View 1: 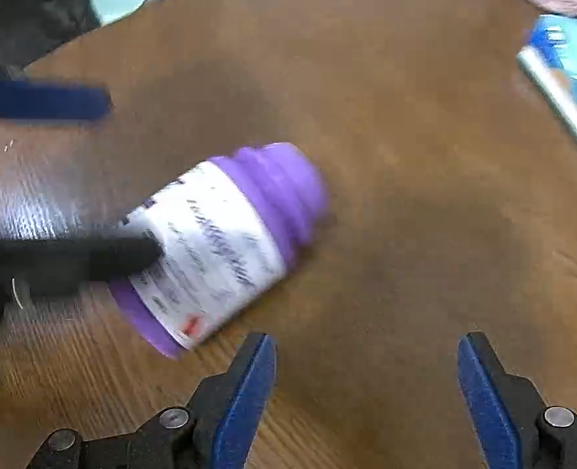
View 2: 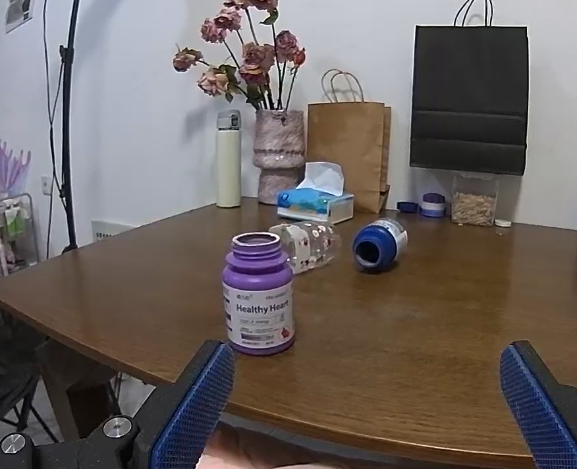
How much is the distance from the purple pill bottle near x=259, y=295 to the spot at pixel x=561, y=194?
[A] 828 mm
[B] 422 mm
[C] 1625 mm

A

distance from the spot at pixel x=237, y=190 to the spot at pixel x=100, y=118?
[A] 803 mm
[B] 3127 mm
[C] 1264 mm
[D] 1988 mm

A

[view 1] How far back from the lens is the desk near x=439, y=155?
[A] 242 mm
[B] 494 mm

A

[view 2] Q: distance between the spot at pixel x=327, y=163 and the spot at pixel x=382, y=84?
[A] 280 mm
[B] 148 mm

A

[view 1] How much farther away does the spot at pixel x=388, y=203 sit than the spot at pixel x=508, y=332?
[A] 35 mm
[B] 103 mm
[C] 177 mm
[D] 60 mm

A

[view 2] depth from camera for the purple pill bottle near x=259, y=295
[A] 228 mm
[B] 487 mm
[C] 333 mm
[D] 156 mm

C

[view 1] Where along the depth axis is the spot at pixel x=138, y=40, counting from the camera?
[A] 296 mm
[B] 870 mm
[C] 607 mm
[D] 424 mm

A

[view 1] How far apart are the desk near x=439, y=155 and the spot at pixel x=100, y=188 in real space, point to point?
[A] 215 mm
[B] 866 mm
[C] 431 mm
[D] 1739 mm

A

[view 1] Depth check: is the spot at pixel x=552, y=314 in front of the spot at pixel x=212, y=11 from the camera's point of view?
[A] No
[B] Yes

B

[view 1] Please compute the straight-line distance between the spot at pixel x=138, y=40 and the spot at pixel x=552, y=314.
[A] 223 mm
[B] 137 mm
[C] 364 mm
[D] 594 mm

C

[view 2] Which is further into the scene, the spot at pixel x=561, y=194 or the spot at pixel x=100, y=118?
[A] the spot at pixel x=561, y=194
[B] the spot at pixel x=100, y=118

B

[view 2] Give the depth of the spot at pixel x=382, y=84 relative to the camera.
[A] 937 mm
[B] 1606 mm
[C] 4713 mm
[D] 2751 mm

A

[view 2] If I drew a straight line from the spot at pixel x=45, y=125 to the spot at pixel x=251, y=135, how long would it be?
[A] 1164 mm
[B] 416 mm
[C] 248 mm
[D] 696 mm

A

